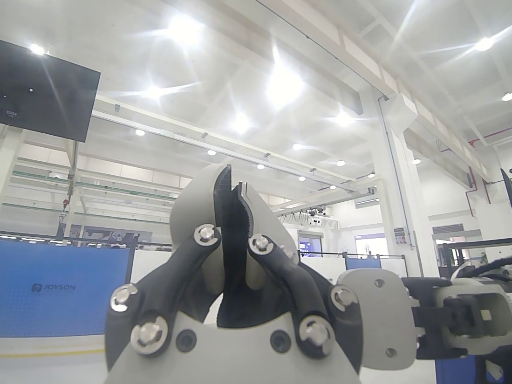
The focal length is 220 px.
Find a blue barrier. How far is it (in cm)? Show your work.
Location: (36, 290)
Opposite edges: (45, 336), (52, 245)
Apparent size = √((52 − 45)² + (336 − 245)²) = 91 px
True size ≈ 94.9 cm
Distance from the camera = focal length × true size ÷ apparent size = 220 × 94.9 ÷ 91 = 229.4 cm
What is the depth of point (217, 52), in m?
4.366
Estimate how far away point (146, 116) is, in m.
3.928
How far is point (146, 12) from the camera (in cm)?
381.5
